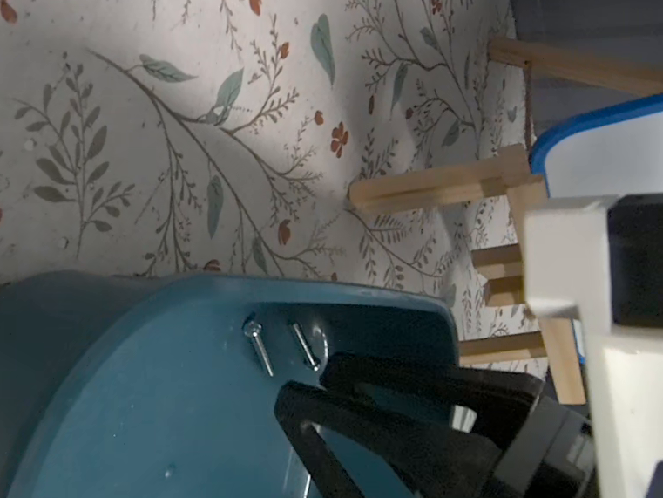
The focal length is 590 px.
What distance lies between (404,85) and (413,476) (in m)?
0.228

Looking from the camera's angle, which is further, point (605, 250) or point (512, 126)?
point (512, 126)

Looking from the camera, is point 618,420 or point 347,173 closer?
point 618,420

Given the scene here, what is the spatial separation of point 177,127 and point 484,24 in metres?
0.327

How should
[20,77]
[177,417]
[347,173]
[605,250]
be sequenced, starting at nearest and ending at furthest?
[20,77] → [605,250] → [177,417] → [347,173]

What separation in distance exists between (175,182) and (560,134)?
0.168m

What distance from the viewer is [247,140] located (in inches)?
9.67

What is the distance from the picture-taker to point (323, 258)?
31.9 centimetres

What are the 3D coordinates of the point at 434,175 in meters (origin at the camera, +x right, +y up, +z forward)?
(0.046, 0.035, 0.320)

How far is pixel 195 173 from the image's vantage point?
220 millimetres

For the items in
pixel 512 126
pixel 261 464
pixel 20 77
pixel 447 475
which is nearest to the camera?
pixel 20 77

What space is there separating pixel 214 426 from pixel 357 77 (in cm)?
18.1

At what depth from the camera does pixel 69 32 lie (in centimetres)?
16.0

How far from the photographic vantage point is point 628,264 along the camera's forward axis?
0.182 metres

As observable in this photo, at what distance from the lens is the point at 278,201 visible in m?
0.274

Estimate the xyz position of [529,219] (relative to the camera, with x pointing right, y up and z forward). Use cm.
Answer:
(5.2, 0.8, 19.0)

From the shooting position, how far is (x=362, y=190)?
0.327 meters

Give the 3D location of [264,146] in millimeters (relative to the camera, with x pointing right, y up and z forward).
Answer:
(-30, 42, 257)

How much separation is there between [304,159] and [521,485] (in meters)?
0.152

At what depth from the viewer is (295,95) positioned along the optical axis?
273 millimetres

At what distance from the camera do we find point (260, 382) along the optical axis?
0.907ft

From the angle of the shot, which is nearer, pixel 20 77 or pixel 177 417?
pixel 20 77

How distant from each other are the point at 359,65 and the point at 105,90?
6.77 inches
